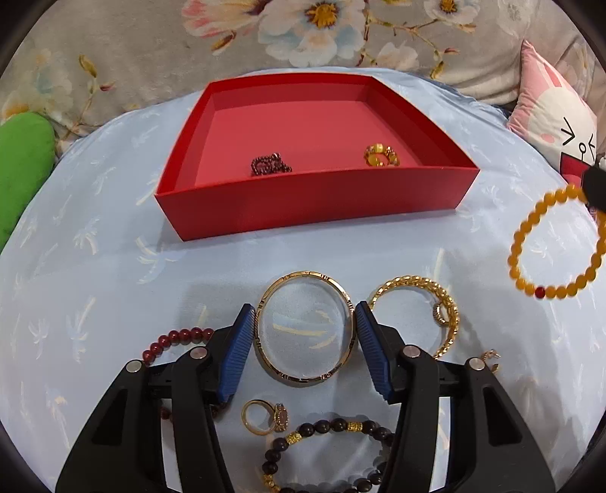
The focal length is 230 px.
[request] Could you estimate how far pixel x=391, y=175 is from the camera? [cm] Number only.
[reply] 13.7
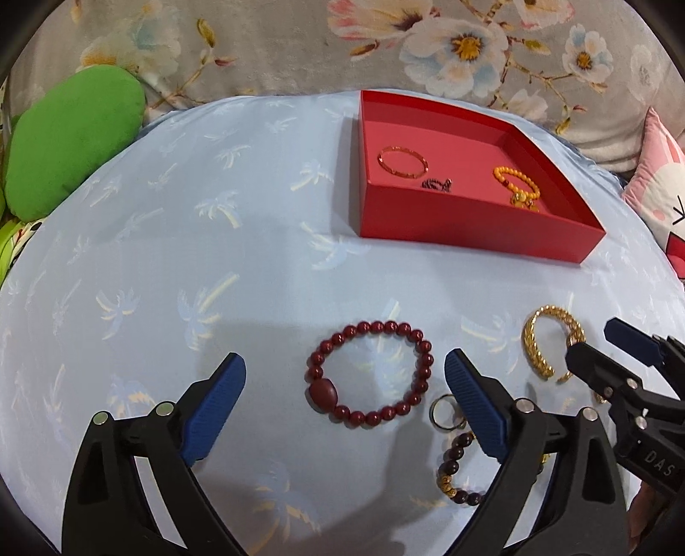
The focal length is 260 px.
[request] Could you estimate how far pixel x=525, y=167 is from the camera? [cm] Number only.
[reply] 27.7
